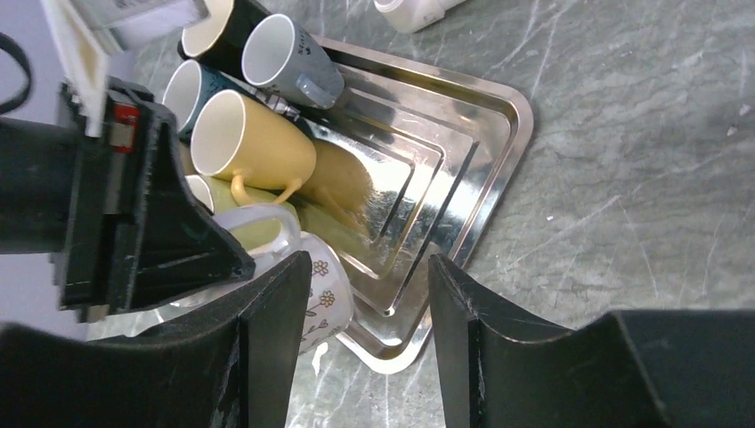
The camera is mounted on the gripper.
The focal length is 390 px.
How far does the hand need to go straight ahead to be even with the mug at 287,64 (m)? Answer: Roughly 0.23 meters ahead of the tips.
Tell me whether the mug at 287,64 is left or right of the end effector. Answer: Pretty sure it's left.
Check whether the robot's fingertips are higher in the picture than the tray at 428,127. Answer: No.
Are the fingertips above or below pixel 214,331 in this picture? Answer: In the picture, the fingertips are above pixel 214,331.
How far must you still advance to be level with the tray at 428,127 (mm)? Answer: 204 millimeters forward.
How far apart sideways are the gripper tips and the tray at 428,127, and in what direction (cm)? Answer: Should be 5 centimeters to the right.
